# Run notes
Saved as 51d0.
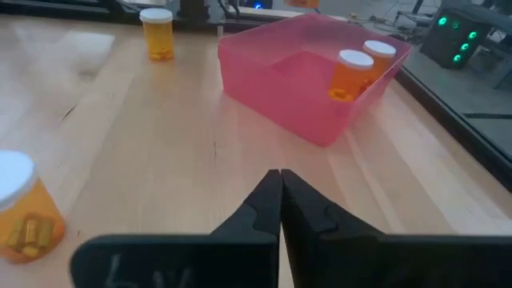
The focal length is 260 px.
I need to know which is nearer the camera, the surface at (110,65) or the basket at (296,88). the basket at (296,88)
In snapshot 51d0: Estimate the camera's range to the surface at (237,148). 0.285 m
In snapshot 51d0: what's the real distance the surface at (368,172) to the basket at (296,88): 0.121 m
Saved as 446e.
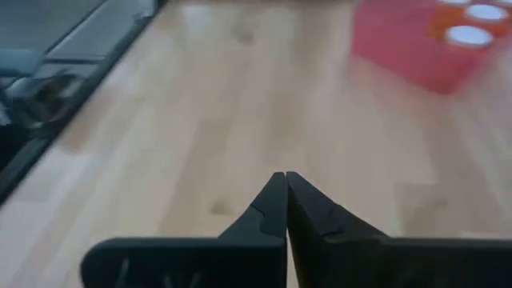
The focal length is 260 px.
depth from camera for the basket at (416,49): 0.343 m
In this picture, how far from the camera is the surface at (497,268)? 0.034 m
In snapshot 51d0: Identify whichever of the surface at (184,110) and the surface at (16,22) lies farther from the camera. the surface at (16,22)
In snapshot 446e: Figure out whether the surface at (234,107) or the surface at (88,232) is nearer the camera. the surface at (88,232)
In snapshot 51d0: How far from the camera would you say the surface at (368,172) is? 0.282 m
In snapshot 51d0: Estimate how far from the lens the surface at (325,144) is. 0.301 m
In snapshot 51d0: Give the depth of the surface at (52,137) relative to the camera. 0.261 m
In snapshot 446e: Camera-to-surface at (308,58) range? 0.431 m
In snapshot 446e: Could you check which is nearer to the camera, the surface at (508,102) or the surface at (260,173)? the surface at (260,173)
